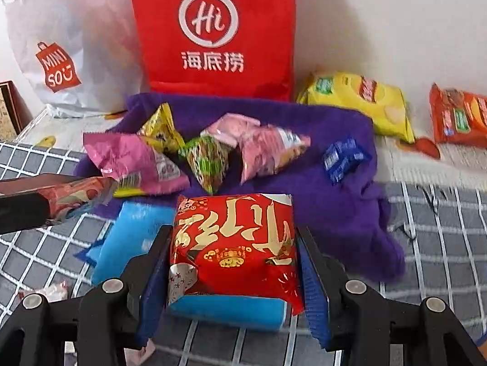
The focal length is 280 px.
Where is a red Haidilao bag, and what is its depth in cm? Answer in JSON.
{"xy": [212, 0], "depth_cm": 32.2}
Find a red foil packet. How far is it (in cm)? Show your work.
Location: (230, 244)
Opposite edges: (170, 250), (296, 255)
Apparent size = √((296 - 170)² + (255 - 250)²) = 126 px
Actual size ≈ 4.6 cm
Depth = focal length × actual size / apparent size = 280 × 4.6 / 126 = 10.2 cm
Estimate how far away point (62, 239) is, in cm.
27.6
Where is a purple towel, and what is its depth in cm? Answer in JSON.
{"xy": [346, 218], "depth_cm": 26.6}
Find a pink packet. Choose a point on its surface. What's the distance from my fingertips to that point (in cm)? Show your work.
Where the fingertips would meet: at (236, 238), depth ≈ 12.9 cm
Pink packet: at (268, 148), depth ≈ 30.8 cm
Forward = object depth - fingertip depth = 30.8 - 12.9 = 17.9 cm
Right of the fingertips ≈ 3.6 cm
Down from the fingertips ≈ -5.0 cm
Distance = √(forward² + right² + down²) = √(17.9² + 3.6² + (-5.0)²) = 18.9 cm
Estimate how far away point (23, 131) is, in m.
0.458
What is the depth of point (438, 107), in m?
0.386
